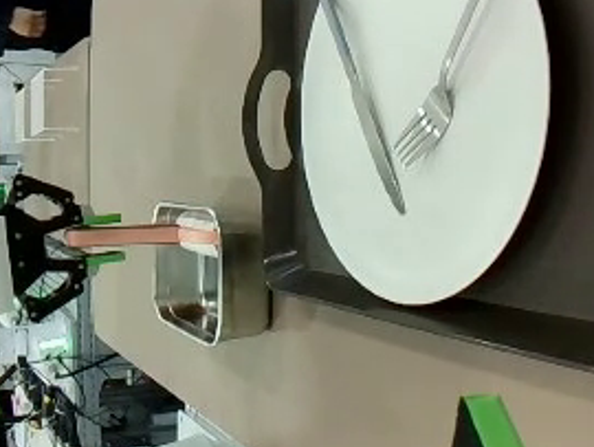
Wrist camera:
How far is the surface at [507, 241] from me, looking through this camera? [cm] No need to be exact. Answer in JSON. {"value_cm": 42}
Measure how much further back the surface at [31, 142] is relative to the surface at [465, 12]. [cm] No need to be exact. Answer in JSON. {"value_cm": 228}
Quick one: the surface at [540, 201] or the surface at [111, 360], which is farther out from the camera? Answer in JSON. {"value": "surface at [111, 360]"}
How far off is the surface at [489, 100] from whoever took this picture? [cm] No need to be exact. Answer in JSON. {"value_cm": 44}
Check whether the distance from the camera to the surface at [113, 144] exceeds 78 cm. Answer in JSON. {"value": true}
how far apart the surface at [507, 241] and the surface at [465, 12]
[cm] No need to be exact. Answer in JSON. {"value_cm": 13}
